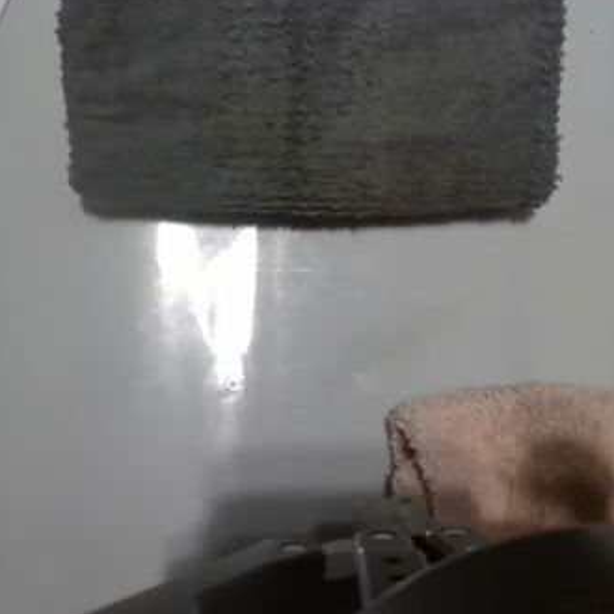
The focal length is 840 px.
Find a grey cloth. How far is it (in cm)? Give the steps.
Location: (289, 106)
Opposite edges: (67, 106), (557, 106)
Size in pixels = 557 − 67 = 490 px
Actual size ≈ 18.3 cm
Depth = focal length × actual size ÷ size in pixels = 840 × 18.3 ÷ 490 = 31.4 cm
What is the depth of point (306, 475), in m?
0.351
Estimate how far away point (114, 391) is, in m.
0.352
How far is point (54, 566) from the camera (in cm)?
34.7
